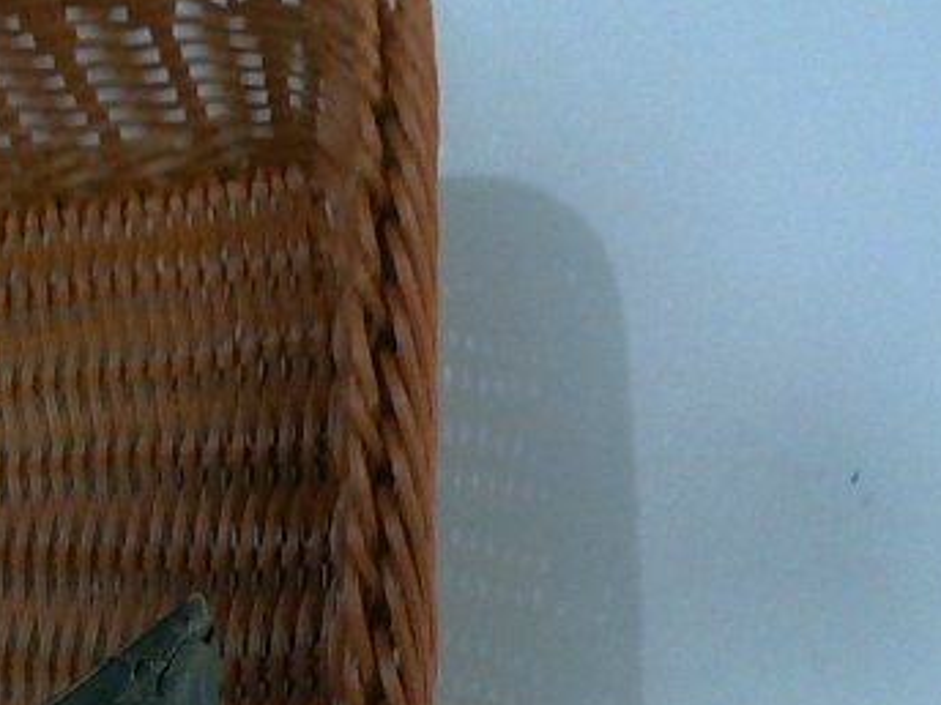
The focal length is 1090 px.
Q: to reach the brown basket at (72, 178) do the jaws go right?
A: No
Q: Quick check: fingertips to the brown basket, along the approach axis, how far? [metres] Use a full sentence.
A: Along where the gripper points, the separation between its tips and the brown basket is 0.17 m.
